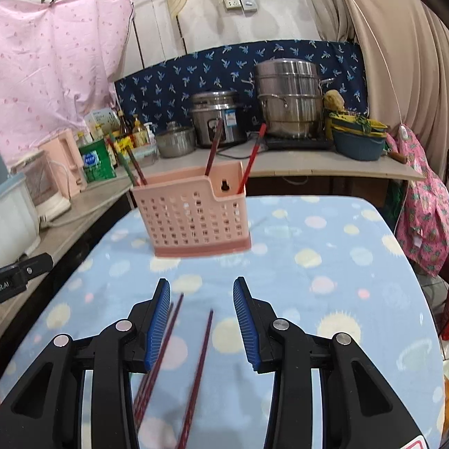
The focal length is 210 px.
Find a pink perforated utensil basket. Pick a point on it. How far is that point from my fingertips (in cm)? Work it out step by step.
Where the fingertips would meet: pixel (203, 291), depth: about 12.9 cm
Pink perforated utensil basket: pixel (191, 214), depth: about 34.3 cm
Forward = object depth - fingertip depth = 34.3 - 12.9 = 21.4 cm
Right of the fingertips: about -1.7 cm
Down from the fingertips: about -6.5 cm
Total distance = sqrt(forward^2 + right^2 + down^2) = sqrt(21.4^2 + (-1.7)^2 + (-6.5)^2) = 22.4 cm
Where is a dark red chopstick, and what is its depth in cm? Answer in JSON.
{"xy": [264, 126], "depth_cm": 31.1}
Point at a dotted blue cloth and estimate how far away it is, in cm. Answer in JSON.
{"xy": [325, 259], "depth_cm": 30.8}
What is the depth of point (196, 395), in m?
0.19
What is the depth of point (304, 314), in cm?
24.2
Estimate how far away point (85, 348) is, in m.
0.07
